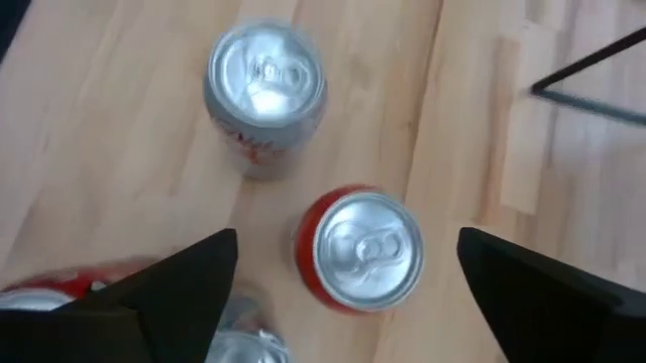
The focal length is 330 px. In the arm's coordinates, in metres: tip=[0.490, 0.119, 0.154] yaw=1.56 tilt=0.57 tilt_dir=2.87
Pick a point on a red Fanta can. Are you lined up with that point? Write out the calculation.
Red Fanta can: pixel (365, 251)
Spot straight below the gripper: (331, 241)
Gap right in the picture ~ 0.015 m
Gap up in the picture ~ -0.004 m
Picture right, in the arm's axes = (cos(yaw), sin(yaw)) = (cos(1.56), sin(1.56)) = (0.011, 1.000)
Picture up, in the arm's axes = (-sin(yaw), cos(yaw)) = (-1.000, 0.011)
Move = gap right * picture right + gap up * picture up = 0.015 * (0.011, 1.000) + (-0.004) * (-1.000, 0.011) = (0.004, 0.015) m
Target = tip + move = (0.490, 0.119) + (0.004, 0.015) = (0.494, 0.134) m
Distance to move = sqrt(0.004**2 + 0.015**2) = 0.016 m
Lined up (within 0.02 m)? 0.016 < 0.02, so yes
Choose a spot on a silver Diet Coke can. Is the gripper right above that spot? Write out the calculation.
Silver Diet Coke can: pixel (264, 86)
Spot straight below the gripper: (331, 241)
Gap right in the picture ~ -0.031 m
Gap up in the picture ~ 0.071 m
Picture right, in the arm's axes = (cos(yaw), sin(yaw)) = (cos(1.56), sin(1.56)) = (0.011, 1.000)
Picture up, in the arm's axes = (-sin(yaw), cos(yaw)) = (-1.000, 0.011)
Move = gap right * picture right + gap up * picture up = -0.031 * (0.011, 1.000) + 0.071 * (-1.000, 0.011) = (-0.071, -0.030) m
Target = tip + move = (0.490, 0.119) + (-0.071, -0.030) = (0.419, 0.089) m
Distance to move = sqrt((-0.071)**2 + (-0.030)**2) = 0.077 m
Lined up (within 0.02 m)? 0.077 >= 0.02, so no
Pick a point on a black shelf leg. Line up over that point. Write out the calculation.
Black shelf leg: pixel (596, 57)
Spot straight below the gripper: (331, 241)
Gap right in the picture ~ 0.242 m
Gap up in the picture ~ 0.154 m
Picture right, in the arm's axes = (cos(yaw), sin(yaw)) = (cos(1.56), sin(1.56)) = (0.011, 1.000)
Picture up, in the arm's axes = (-sin(yaw), cos(yaw)) = (-1.000, 0.011)
Move = gap right * picture right + gap up * picture up = 0.242 * (0.011, 1.000) + 0.154 * (-1.000, 0.011) = (-0.151, 0.244) m
Target = tip + move = (0.490, 0.119) + (-0.151, 0.244) = (0.339, 0.363) m
Distance to move = sqrt((-0.151)**2 + 0.244**2) = 0.287 m
Lined up to begin with (within 0.02 m)? 0.287 >= 0.02, so no
